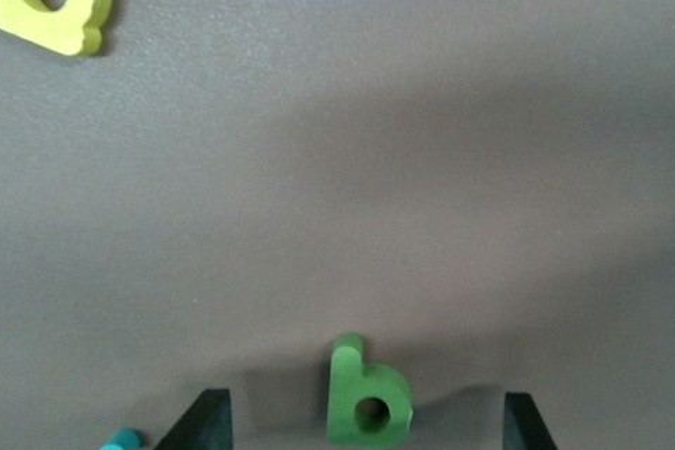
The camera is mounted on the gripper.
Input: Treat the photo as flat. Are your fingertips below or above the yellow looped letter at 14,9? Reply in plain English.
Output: In the photo, the fingertips are below the yellow looped letter at 14,9.
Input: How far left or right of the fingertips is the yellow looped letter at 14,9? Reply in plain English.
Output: The left/right gap between the gripper fingers and the yellow looped letter at 14,9 measures 3.2 in left.
